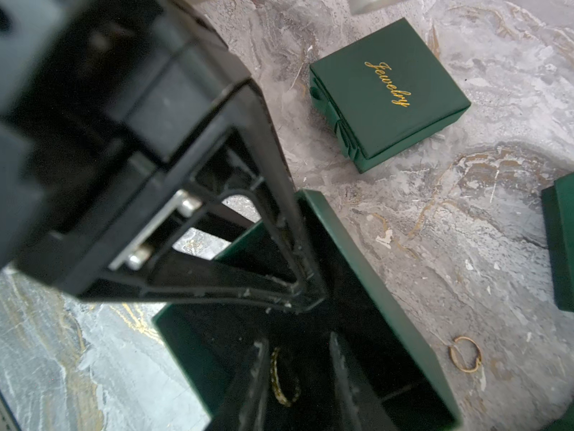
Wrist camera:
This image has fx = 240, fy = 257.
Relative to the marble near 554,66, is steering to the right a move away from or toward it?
Toward
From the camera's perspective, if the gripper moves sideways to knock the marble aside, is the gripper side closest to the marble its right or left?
Right
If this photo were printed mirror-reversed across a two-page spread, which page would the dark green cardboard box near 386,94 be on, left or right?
Left
